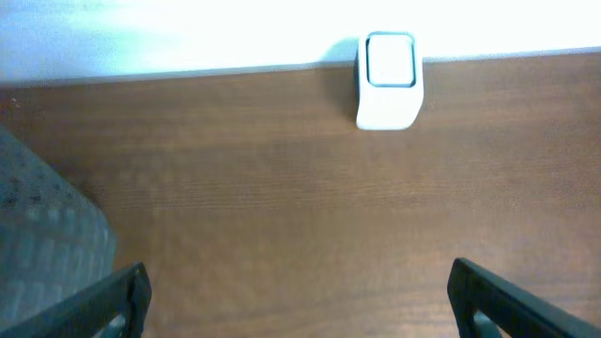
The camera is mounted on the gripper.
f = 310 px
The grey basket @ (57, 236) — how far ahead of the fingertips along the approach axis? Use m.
That'd be 0.139 meters.
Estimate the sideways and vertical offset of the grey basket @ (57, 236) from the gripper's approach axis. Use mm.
Aligning the claw with the grey basket @ (57, 236) in the gripper's own frame takes 213 millimeters left and 95 millimeters down.
